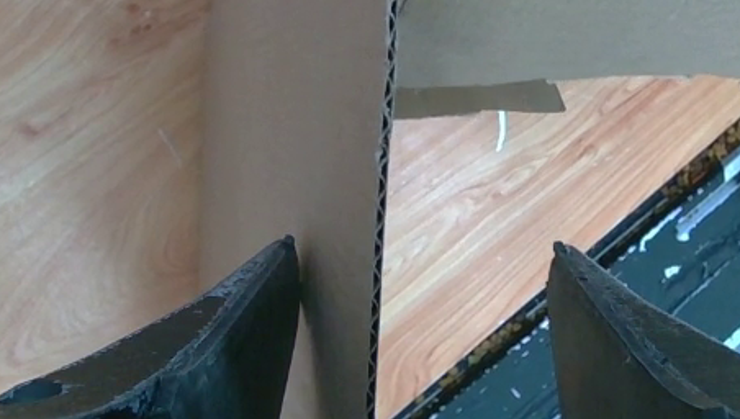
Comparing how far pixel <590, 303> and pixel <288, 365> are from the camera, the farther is pixel <288, 365>.
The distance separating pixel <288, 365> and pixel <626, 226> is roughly 40.0cm.
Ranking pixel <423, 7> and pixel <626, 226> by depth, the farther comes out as pixel <626, 226>.
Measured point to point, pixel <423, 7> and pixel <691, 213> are 41.4cm apart.
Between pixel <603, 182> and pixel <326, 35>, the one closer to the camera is pixel <326, 35>.
